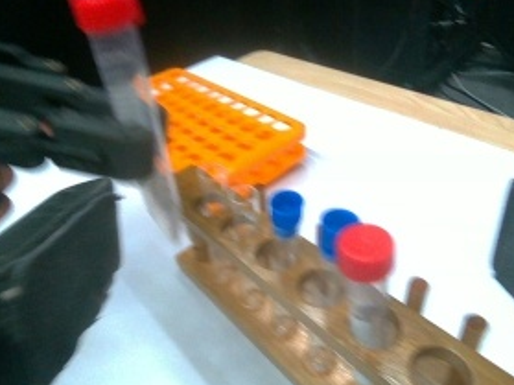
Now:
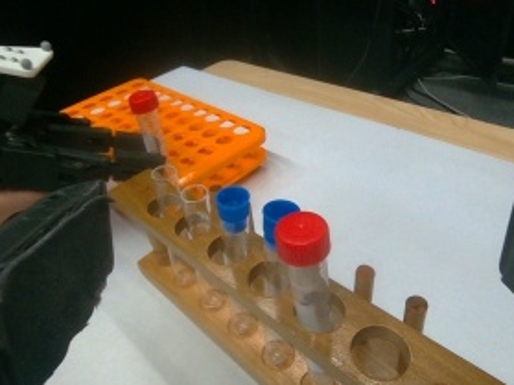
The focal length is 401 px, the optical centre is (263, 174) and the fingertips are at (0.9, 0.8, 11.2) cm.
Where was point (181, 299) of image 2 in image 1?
[219, 297]
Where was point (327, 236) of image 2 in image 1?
[393, 253]
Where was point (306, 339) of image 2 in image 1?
[356, 351]
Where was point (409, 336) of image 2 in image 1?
[471, 359]
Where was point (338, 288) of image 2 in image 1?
[395, 303]
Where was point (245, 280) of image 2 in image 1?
[293, 287]
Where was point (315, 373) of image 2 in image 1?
out of view
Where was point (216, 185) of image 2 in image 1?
[256, 182]
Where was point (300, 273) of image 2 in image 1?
[359, 288]
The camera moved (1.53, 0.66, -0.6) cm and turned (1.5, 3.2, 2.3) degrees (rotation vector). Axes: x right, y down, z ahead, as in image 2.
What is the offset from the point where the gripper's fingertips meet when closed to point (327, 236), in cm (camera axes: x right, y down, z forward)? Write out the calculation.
Same point in image 1: (393, 253)
Lens distortion: small
Without the rotation = (393, 253) rotated by (-1.5, -3.2, -2.3) degrees = (373, 258)
Disparity in x = 373 - 327 = 46 px
Pixels from centre = 373 - 263 = 110 px
Depth = (focal length * move right - pixels from centre * move ahead) / disparity = (401 * 1.53 - 110 * (-0.6)) / 46 = (613.53 - (-66)) / 46 = 679.53 / 46 = 14.8 cm
Right of the camera = (x - centre x) * depth / focal length = (327 - 263) * 14.8 / 401 = 2.4 cm
Down from the camera = (y - centre y) * depth / focal length = (236 - 174) * 14.8 / 401 = 2.3 cm
Offset = (right, down, depth) - fingertips = (2.4, 2.3, 14.8) - (0.9, 0.8, 11.2) = (1.5, 1.5, 3.6) cm
If I closed now, would that point be between the fingertips? no
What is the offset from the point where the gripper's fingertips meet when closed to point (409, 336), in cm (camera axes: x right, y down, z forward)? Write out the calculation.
Same point in image 1: (471, 359)
Lens distortion: small
Without the rotation = (471, 359) rotated by (-1.5, -3.2, -2.3) degrees = (453, 359)
Disparity in x = 453 - 409 = 44 px
Pixels from centre = 453 - 263 = 190 px
Depth = (focal length * move right - pixels from centre * move ahead) / disparity = (401 * 1.53 - 190 * (-0.6)) / 44 = (613.53 - (-114)) / 44 = 727.53 / 44 = 16.5 cm
Right of the camera = (x - centre x) * depth / focal length = (409 - 263) * 16.5 / 401 = 6.0 cm
Down from the camera = (y - centre y) * depth / focal length = (336 - 174) * 16.5 / 401 = 6.7 cm
Offset = (right, down, depth) - fingertips = (6.0, 6.7, 16.5) - (0.9, 0.8, 11.2) = (5.1, 5.9, 5.3) cm
If I closed now, would that point be between the fingertips? no
